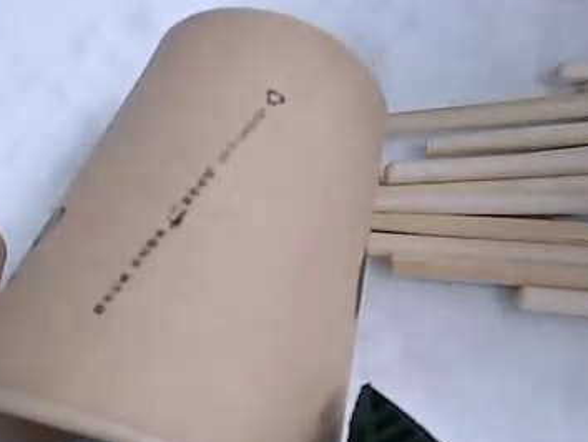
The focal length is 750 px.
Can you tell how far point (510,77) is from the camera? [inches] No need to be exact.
Somewhere near 7 in.
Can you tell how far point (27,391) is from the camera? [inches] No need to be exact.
Somewhere near 4 in.
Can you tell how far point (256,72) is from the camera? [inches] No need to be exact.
Somewhere near 5 in.
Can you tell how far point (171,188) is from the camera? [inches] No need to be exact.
Somewhere near 4 in.
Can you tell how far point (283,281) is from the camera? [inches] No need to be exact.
Somewhere near 4 in.
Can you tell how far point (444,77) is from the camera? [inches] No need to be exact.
Somewhere near 7 in.
